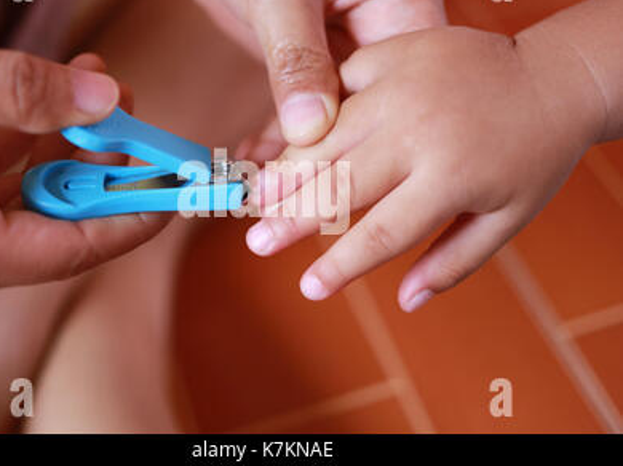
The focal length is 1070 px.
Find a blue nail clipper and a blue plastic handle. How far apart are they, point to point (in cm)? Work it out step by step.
Blue nail clipper: pixel (133, 184), depth ≈ 30.0 cm
Blue plastic handle: pixel (101, 201), depth ≈ 29.4 cm
Gap across the image ≈ 0.9 cm
Depth gap = 30.0 − 29.4 = 0.6 cm
Straight-line distance = √(gap across the image² + depth gap²) = √(0.9² + 0.6²) = 1.1 cm
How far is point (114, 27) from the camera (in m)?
0.393
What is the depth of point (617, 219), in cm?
43.5
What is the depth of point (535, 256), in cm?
42.7
